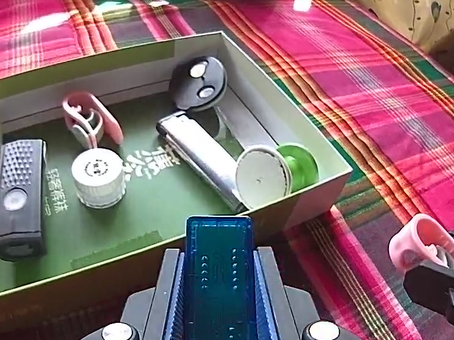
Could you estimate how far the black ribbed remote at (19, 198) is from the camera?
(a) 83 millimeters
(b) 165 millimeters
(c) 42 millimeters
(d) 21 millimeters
b

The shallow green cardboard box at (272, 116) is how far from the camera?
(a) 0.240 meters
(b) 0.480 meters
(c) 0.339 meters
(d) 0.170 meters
a

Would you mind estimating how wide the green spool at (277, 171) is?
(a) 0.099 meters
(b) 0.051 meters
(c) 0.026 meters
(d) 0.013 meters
c

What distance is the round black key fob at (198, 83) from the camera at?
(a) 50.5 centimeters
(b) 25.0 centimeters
b

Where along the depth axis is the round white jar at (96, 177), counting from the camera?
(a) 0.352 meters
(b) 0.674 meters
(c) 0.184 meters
c

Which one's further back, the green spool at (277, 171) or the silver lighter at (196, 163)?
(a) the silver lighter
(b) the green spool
a

